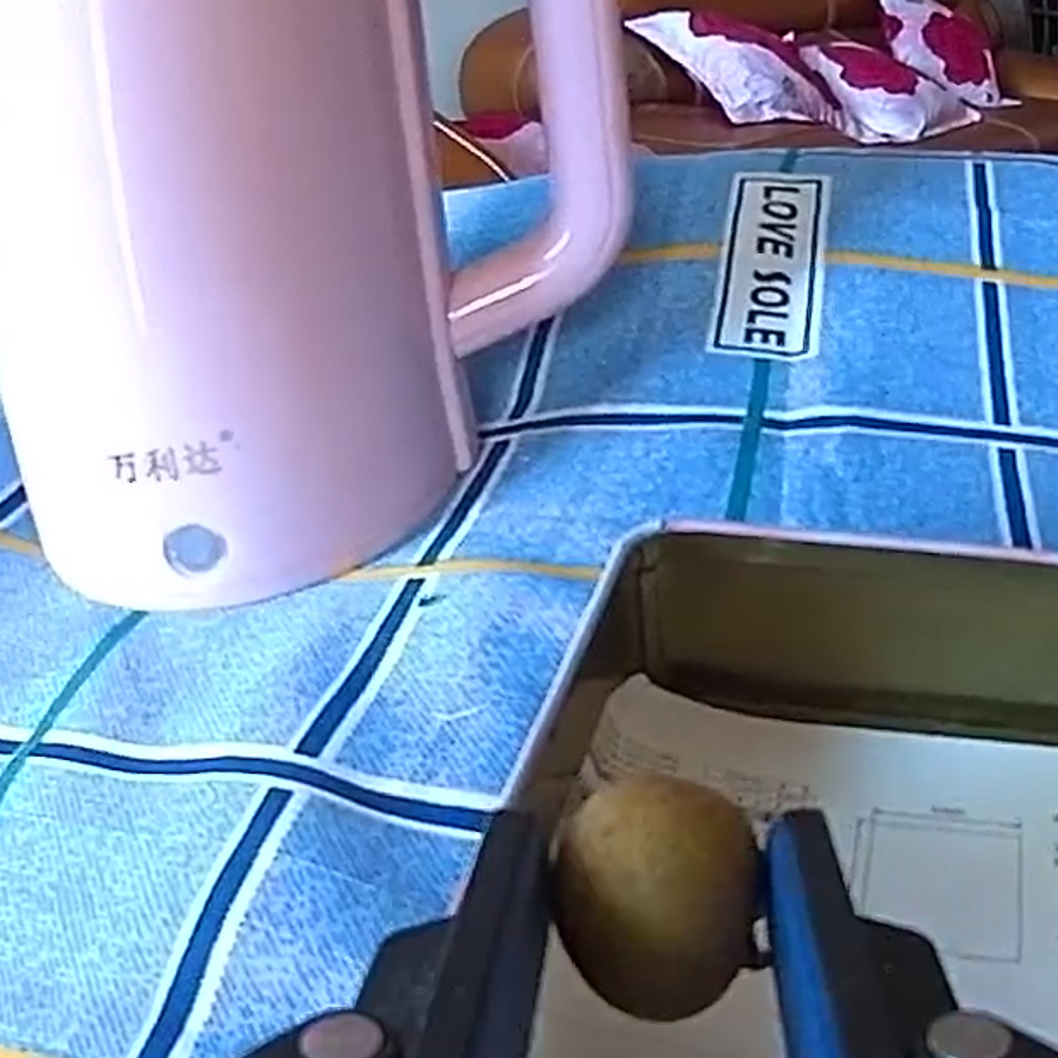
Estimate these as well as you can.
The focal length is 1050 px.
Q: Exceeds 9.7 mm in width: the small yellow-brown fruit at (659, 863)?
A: yes
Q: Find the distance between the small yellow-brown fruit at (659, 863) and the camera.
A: The small yellow-brown fruit at (659, 863) sits about 4.2 in away.
